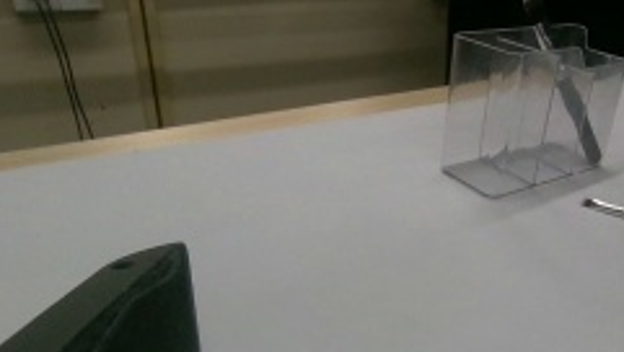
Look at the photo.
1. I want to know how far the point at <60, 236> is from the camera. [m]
I'd estimate 0.337 meters.
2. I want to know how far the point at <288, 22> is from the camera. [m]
I'd estimate 1.622 meters.
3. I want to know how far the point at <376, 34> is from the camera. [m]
I'd estimate 1.760 meters.
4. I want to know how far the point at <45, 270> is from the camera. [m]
I'd estimate 0.308 meters.
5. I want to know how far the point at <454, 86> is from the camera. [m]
I'd estimate 0.385 meters.
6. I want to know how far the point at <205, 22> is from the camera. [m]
I'd estimate 1.535 meters.
